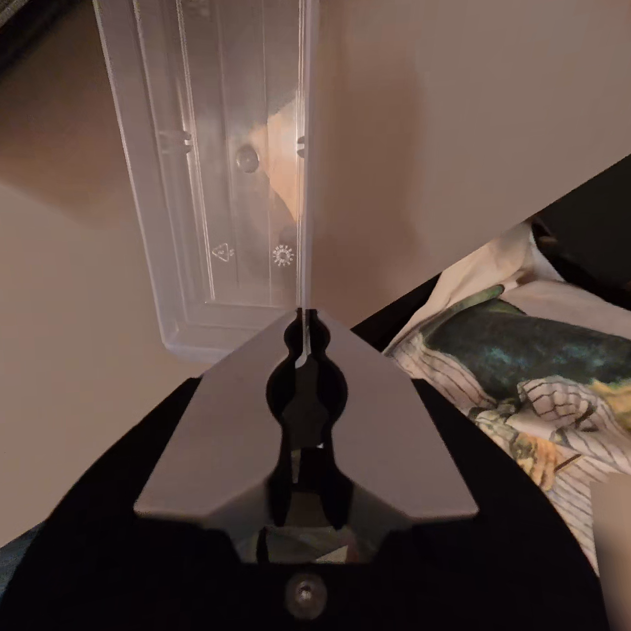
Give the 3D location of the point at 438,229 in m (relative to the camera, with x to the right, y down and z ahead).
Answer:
(0.088, -0.059, 0.265)

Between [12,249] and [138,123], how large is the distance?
5.29 inches

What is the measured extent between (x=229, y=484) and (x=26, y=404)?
0.984 ft

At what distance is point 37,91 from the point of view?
179 millimetres

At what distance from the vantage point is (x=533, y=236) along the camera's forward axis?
434mm

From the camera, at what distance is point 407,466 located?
71 mm

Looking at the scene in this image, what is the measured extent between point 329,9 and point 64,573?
0.769ft

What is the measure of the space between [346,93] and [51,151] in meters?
0.158

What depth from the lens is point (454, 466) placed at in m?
0.071

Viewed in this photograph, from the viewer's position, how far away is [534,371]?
0.990 feet

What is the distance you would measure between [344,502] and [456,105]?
0.234m

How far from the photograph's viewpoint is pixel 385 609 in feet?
0.147

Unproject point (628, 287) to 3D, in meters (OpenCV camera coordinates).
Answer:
(0.399, -0.031, 0.468)

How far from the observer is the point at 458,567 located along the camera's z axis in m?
0.053

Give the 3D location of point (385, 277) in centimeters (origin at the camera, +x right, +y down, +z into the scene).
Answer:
(5.3, -2.7, 27.9)

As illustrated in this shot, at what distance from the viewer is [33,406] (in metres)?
0.277

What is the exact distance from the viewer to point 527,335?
1.039ft

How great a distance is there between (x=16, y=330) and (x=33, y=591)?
0.252 metres
